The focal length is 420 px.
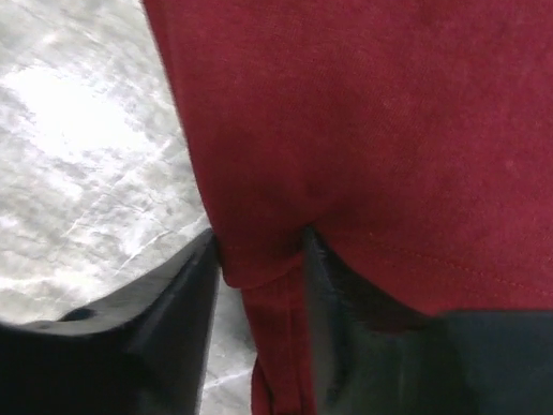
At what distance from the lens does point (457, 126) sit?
0.129 metres

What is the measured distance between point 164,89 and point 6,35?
5.1 centimetres

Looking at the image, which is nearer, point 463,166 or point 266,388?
point 463,166

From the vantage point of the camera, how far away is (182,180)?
0.498ft

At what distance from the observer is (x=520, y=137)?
0.132 metres

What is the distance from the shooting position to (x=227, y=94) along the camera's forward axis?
0.121 m

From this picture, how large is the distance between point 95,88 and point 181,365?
94mm

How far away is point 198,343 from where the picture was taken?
11.4 centimetres

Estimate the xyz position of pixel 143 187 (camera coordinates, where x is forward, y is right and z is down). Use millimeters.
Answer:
(150, -48, -7)

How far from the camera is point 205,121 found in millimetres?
124

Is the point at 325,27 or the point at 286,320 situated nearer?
the point at 325,27

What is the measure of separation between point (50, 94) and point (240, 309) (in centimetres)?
10.5

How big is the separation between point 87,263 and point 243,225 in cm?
6.4

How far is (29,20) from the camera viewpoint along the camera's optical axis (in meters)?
0.128

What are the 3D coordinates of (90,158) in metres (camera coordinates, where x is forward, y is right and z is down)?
(0.145, -0.065, -0.017)

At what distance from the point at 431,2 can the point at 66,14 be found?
0.363ft

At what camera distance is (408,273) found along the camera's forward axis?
0.493 feet

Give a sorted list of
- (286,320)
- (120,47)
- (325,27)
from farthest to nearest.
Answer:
(286,320) → (120,47) → (325,27)

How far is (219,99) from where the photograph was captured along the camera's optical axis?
0.122 m

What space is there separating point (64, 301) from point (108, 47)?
9.5 cm

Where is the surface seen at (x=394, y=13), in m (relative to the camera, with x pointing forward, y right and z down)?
(0.113, 0.033, -0.054)

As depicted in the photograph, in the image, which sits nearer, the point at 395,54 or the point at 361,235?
the point at 395,54

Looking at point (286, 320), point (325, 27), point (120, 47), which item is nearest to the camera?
point (325, 27)
